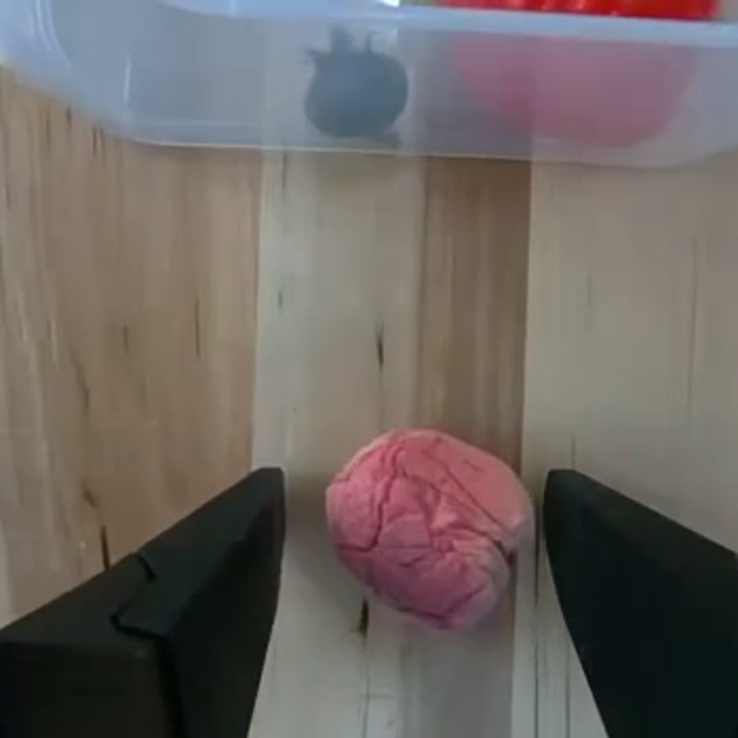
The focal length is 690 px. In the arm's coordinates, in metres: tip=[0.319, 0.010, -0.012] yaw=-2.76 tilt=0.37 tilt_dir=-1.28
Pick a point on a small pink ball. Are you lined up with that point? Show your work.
Small pink ball: pixel (429, 498)
Spot straight below the gripper: (429, 505)
Error right in the image ≈ -0.002 m
Error up in the image ≈ 0.003 m
Image right, in the arm's axes = (cos(yaw), sin(yaw)) = (cos(-2.76), sin(-2.76)) = (-0.928, -0.372)
Image up, in the arm's axes = (-sin(yaw), cos(yaw)) = (0.372, -0.928)
Move = error right × image right + error up × image up = -0.002 × (-0.928, -0.372) + 0.003 × (0.372, -0.928) = (0.003, -0.002) m
Goal = tip + move = (0.319, 0.010) + (0.003, -0.002) = (0.322, 0.008) m
Distance to move = √(0.003² + (-0.002)²) = 0.004 m
Lined up (within 0.02 m)? 0.004 < 0.02, so yes
